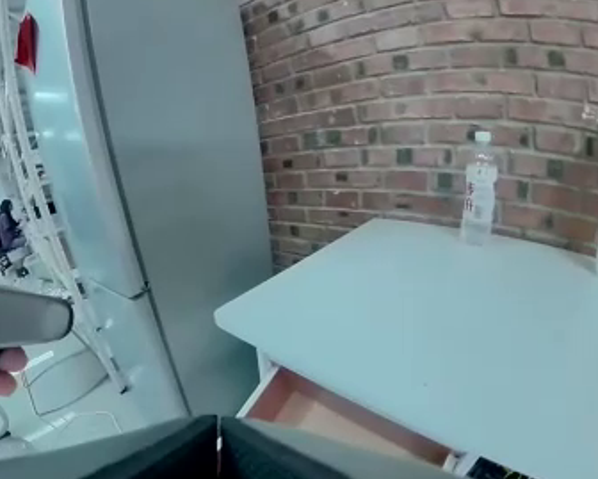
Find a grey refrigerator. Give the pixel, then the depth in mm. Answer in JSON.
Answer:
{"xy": [153, 138], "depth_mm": 525}

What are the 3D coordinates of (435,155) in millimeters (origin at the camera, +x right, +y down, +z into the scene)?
(336, -205, 659)

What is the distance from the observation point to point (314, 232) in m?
0.91

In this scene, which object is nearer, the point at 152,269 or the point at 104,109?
the point at 104,109

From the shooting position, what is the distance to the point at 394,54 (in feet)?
2.05

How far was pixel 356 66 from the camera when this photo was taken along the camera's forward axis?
0.68m

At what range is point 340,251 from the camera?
553 millimetres

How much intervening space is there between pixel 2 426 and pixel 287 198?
63.11 inches

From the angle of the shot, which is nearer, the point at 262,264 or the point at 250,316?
the point at 250,316

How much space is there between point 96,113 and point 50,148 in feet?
0.97

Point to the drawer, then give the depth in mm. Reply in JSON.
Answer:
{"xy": [351, 426], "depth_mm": 388}

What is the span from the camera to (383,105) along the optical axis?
26.93 inches

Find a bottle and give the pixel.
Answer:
(476, 187)

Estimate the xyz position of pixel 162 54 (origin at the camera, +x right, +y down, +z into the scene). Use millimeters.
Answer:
(-283, -443, 517)

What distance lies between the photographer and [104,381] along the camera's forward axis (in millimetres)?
985

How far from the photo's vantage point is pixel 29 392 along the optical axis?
794 mm

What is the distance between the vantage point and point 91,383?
0.96 m

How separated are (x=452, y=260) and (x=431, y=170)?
271 mm

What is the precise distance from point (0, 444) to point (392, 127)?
6.212 ft

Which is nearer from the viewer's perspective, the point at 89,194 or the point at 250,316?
the point at 250,316
